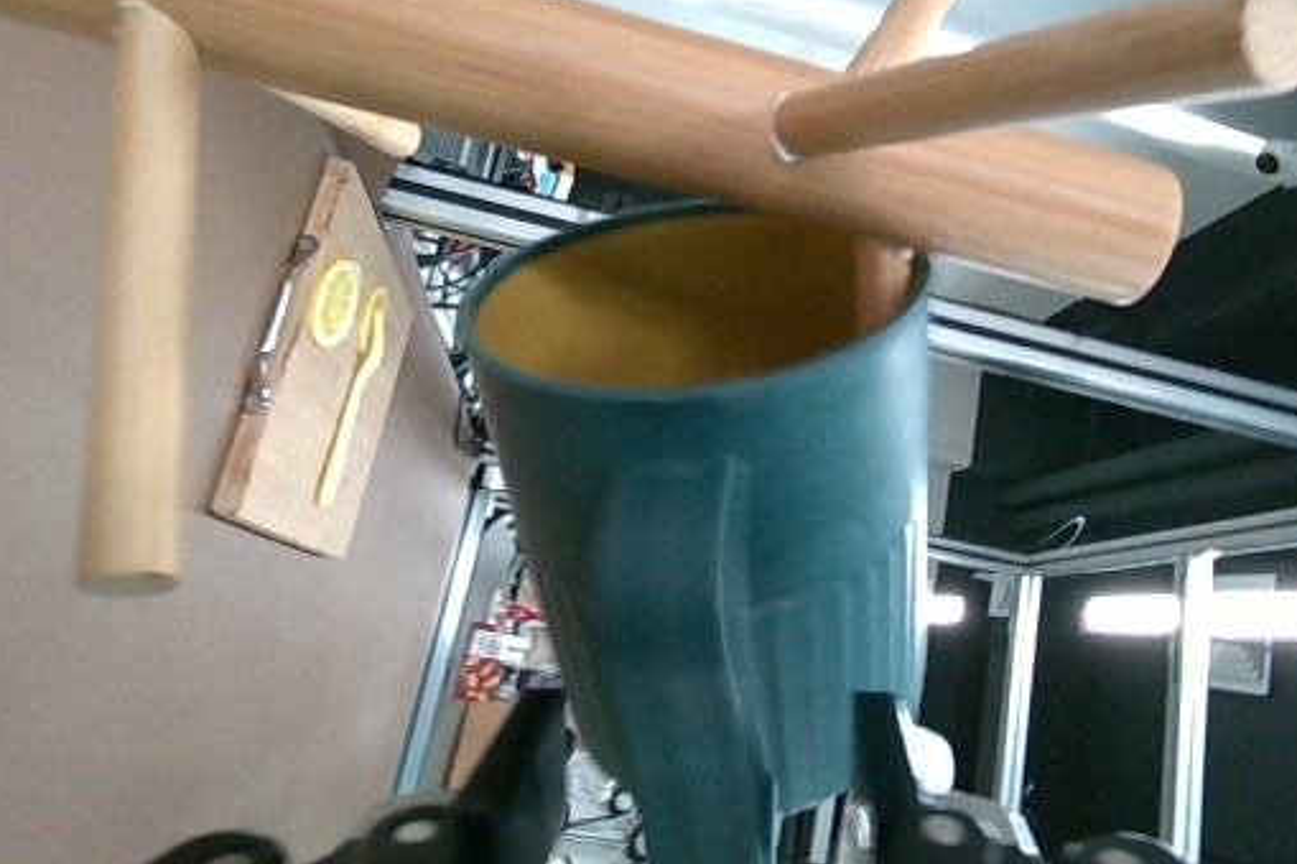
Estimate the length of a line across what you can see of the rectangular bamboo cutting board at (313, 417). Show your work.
Physical span ≈ 24.4 cm
Opposite edges: (276, 538), (376, 216)
Apparent span = √((376 − 276)² + (538 − 216)²) = 337 px
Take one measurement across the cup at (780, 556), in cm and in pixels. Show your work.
Physical span ≈ 6.3 cm
Opposite edges: (531, 556), (923, 556)
Apparent span = 923 − 531 = 392 px
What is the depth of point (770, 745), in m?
0.156
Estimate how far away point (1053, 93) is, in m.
0.117
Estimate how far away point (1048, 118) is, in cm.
12.2
